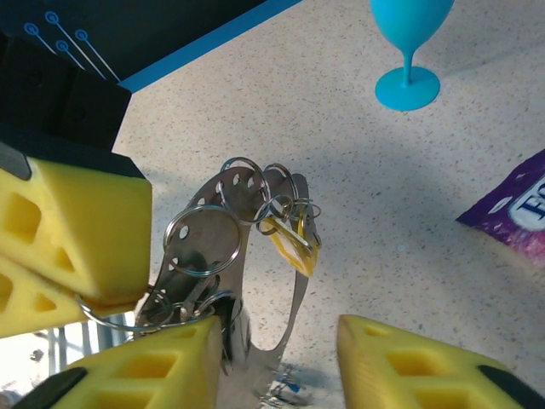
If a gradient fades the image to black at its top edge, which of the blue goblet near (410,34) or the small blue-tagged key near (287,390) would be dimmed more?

the blue goblet

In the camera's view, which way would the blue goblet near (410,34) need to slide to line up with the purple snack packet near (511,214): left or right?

right

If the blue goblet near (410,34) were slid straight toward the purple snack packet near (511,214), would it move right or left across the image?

right

